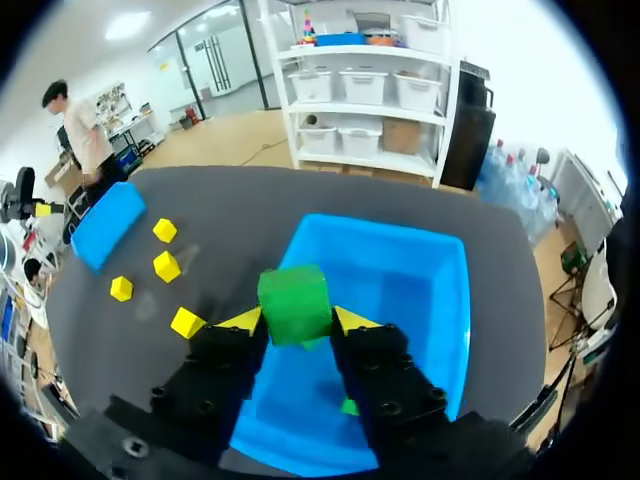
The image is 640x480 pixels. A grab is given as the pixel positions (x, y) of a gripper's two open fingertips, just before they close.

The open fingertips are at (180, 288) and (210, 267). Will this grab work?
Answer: No

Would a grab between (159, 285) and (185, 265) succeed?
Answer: Yes

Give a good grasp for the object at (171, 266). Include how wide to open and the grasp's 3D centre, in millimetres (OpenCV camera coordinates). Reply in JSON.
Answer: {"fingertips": [[158, 279], [182, 260]], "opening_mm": 53, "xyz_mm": [-214, 57, 278]}

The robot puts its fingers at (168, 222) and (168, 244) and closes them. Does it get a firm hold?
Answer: Yes

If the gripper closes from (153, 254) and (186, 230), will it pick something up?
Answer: No

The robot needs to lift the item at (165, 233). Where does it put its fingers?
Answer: [[153, 236], [183, 230]]

